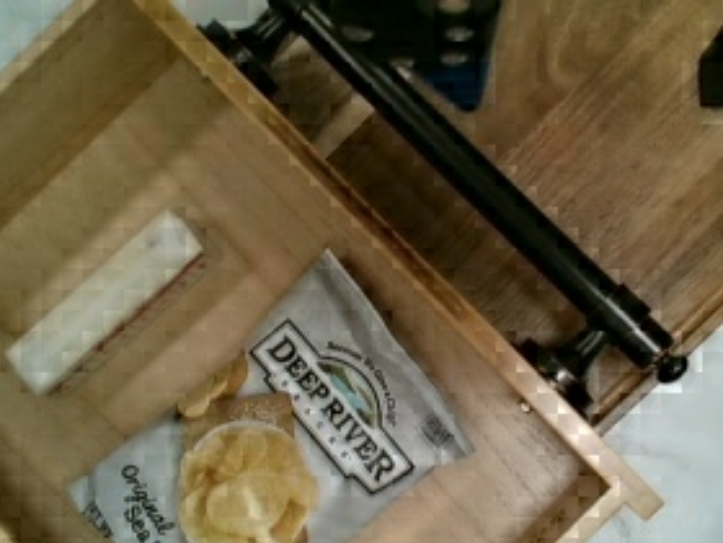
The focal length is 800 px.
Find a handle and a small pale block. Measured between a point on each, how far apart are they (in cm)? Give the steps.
Handle: at (484, 195), depth ~ 38.3 cm
Small pale block: at (101, 303), depth ~ 41.8 cm
Gap across the image ~ 20.5 cm
Depth gap = 41.8 - 38.3 = 3.5 cm
Distance = sqrt(gap across the image**2 + depth gap**2) = sqrt(20.5**2 + 3.5**2) = 20.8 cm
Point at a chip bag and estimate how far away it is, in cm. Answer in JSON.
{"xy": [274, 453], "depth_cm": 39.8}
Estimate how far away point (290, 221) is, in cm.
44.8
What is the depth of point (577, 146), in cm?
45.4
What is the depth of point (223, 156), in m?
0.456
